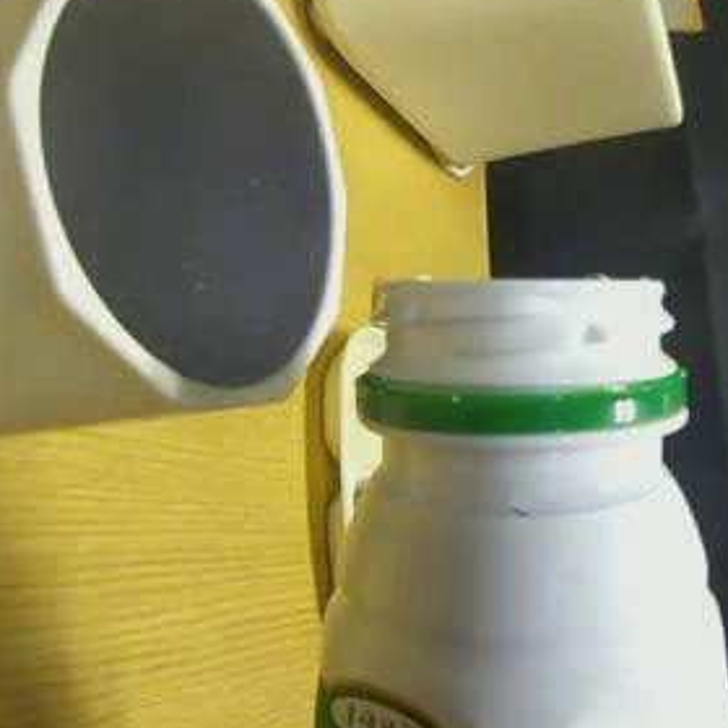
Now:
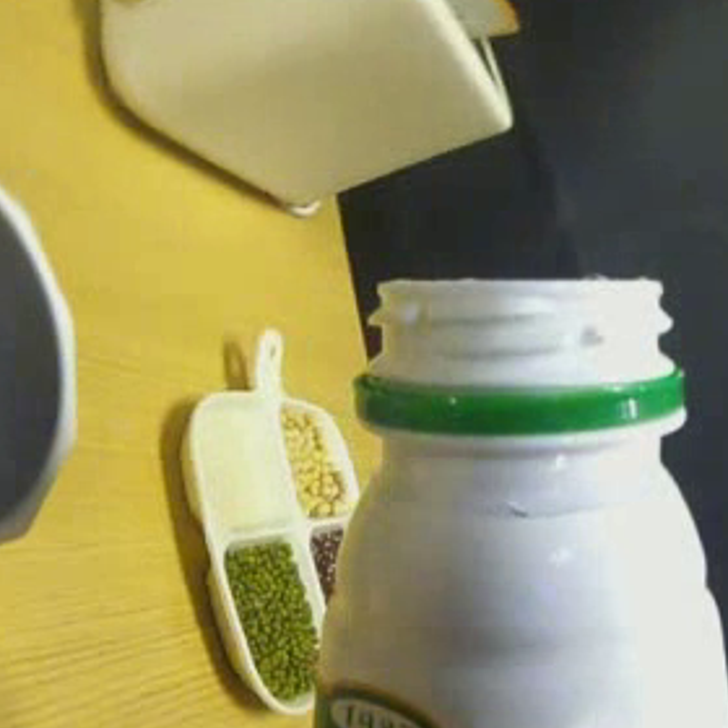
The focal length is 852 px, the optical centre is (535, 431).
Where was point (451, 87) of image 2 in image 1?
[638, 73]
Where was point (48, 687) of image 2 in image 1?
[153, 602]
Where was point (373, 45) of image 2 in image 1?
[573, 18]
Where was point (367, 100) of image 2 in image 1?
[552, 72]
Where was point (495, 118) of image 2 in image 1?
[670, 111]
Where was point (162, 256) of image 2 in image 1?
hidden
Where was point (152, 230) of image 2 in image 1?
hidden
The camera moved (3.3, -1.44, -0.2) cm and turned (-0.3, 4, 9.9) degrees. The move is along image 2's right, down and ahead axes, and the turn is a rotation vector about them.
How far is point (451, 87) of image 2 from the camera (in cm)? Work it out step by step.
Same point in image 1: (638, 73)
Lens distortion: too large to triangulate
Depth by eye ≈ 41.3 cm
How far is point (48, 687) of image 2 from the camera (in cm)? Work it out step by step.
Same point in image 1: (153, 602)
Lens distortion: too large to triangulate
Depth by eye ≈ 21.1 cm
